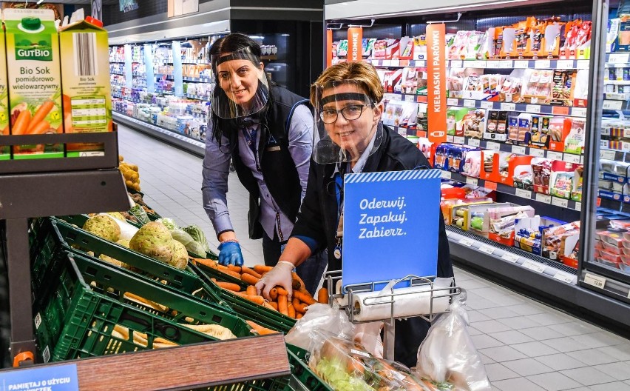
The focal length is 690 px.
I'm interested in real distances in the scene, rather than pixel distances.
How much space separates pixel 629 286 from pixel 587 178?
729 millimetres

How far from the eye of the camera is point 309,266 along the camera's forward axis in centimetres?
321

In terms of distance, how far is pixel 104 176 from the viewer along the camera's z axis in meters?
1.19

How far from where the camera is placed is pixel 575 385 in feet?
12.0

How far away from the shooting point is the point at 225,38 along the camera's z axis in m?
2.96

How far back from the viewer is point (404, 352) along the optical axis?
2047 millimetres

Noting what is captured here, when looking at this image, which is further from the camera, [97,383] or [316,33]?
[316,33]

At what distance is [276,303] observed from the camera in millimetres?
2336

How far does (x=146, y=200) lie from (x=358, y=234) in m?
7.32

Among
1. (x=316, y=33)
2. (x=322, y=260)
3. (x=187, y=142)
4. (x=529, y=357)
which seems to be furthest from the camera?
(x=187, y=142)

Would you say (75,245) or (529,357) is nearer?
(75,245)

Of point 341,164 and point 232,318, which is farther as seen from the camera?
point 341,164

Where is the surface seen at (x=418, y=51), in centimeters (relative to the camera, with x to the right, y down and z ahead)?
(99, -137, 658)

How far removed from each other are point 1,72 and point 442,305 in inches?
42.9

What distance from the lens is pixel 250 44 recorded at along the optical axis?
2.93 meters

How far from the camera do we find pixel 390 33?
7.67m

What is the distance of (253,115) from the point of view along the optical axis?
305 cm

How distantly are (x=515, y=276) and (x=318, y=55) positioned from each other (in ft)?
19.5

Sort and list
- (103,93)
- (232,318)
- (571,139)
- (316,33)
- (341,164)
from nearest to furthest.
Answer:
(103,93) < (232,318) < (341,164) < (571,139) < (316,33)

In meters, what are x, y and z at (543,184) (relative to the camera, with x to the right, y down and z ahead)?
(1.75, -0.09, 5.27)

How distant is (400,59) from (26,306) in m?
6.01

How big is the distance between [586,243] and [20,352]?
4.05m

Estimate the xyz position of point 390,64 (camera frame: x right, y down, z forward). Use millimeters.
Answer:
(770, -1326, 6992)
